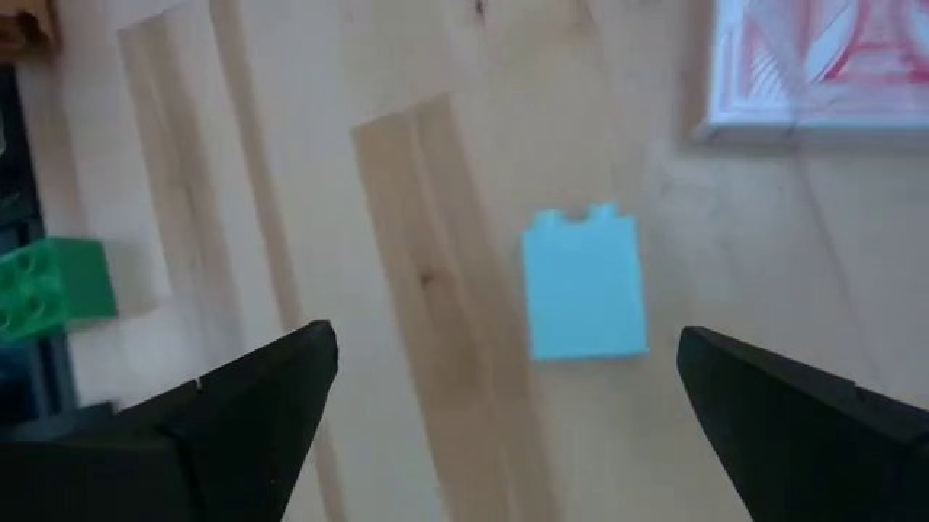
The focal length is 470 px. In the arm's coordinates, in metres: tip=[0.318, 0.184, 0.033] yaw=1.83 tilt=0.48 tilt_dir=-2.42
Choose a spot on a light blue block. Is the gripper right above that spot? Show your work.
Light blue block: at (584, 284)
Spot straight below the gripper: (524, 334)
Error right in the image ≈ 0.017 m
Error up in the image ≈ 0.015 m
Image right, in the arm's axes = (cos(yaw), sin(yaw)) = (cos(1.83), sin(1.83)) = (-0.256, 0.967)
Image up, in the arm's axes = (-sin(yaw), cos(yaw)) = (-0.967, -0.256)
Move = error right × image right + error up × image up = 0.017 × (-0.256, 0.967) + 0.015 × (-0.967, -0.256) = (-0.019, 0.013) m
Target = tip + move = (0.318, 0.184) + (-0.019, 0.013) = (0.299, 0.197) m
Length of the move = √((-0.019)² + 0.013²) = 0.023 m
Lined up (within 0.02 m)? 0.023 ≥ 0.02, so no
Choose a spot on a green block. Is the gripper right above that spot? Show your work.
Green block: at (52, 287)
Spot straight below the gripper: (524, 334)
Error right in the image ≈ -0.173 m
Error up in the image ≈ 0.013 m
Image right, in the arm's axes = (cos(yaw), sin(yaw)) = (cos(1.83), sin(1.83)) = (-0.256, 0.967)
Image up, in the arm's axes = (-sin(yaw), cos(yaw)) = (-0.967, -0.256)
Move = error right × image right + error up × image up = -0.173 × (-0.256, 0.967) + 0.013 × (-0.967, -0.256) = (0.032, -0.171) m
Target = tip + move = (0.318, 0.184) + (0.032, -0.171) = (0.350, 0.013) m
Length of the move = √(0.032² + (-0.171)²) = 0.174 m
Lined up (within 0.02 m)? 0.174 ≥ 0.02, so no
